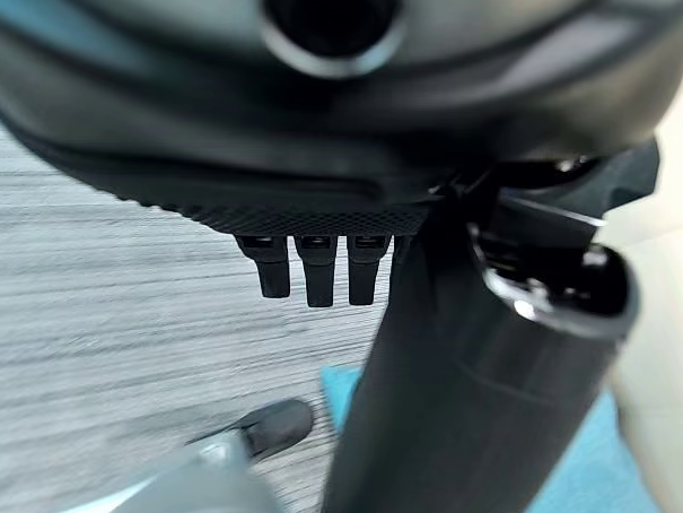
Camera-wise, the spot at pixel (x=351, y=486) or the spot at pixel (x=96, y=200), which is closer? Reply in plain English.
Looks like the spot at pixel (x=351, y=486).

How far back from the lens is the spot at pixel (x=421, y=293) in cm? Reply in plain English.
I'd say 6.6 cm.

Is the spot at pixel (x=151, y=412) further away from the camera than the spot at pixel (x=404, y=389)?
Yes

